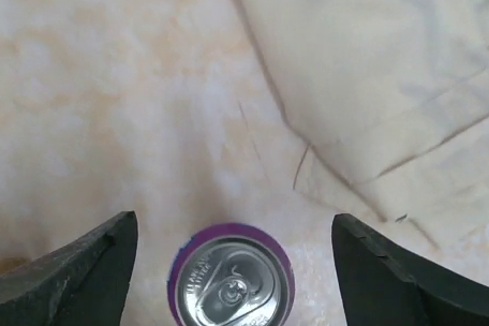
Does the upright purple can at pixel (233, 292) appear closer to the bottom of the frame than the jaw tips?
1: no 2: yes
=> 2: yes
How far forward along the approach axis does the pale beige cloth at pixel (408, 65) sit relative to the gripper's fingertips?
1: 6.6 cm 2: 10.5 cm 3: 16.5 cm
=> 3: 16.5 cm
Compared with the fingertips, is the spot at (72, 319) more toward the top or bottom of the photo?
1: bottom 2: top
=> 1: bottom
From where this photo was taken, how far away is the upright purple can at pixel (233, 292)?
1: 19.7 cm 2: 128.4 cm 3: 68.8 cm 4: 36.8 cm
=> 1: 19.7 cm
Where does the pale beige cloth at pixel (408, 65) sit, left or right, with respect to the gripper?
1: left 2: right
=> 2: right
